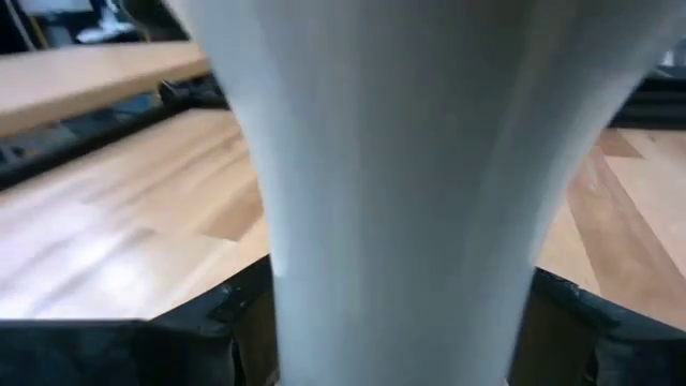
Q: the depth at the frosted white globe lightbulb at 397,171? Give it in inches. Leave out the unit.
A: 2.1
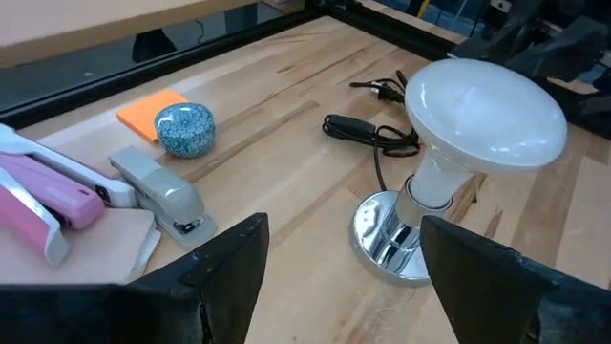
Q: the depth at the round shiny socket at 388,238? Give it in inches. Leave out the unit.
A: 11.4
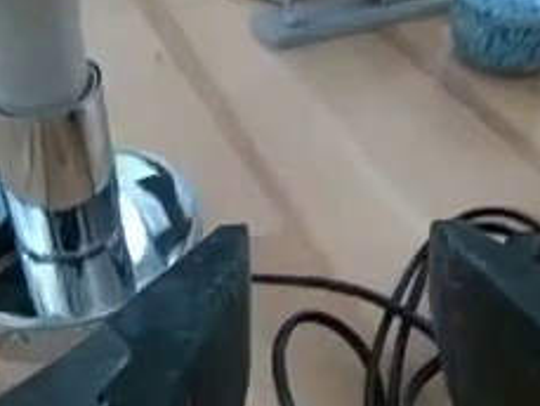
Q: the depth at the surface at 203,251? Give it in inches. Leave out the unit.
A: 3.7
